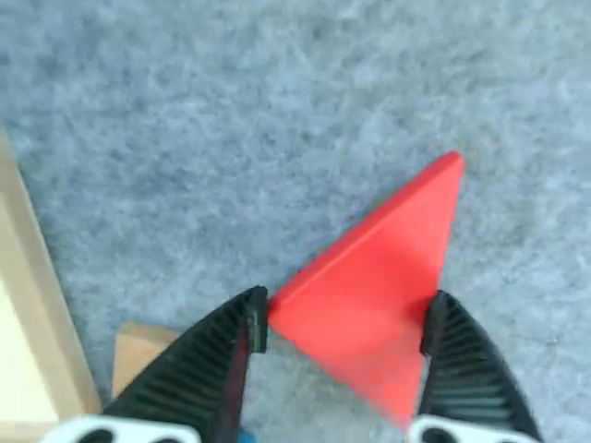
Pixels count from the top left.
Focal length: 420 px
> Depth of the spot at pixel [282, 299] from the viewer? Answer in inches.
4.6 inches
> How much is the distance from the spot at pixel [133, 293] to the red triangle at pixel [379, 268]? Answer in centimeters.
7.6 centimeters
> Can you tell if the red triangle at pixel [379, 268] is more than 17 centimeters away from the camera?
nope
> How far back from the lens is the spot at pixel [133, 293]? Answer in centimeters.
12.9 centimeters
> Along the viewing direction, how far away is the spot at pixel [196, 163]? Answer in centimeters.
11.0 centimeters
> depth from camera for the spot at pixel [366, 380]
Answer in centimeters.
12.8 centimeters
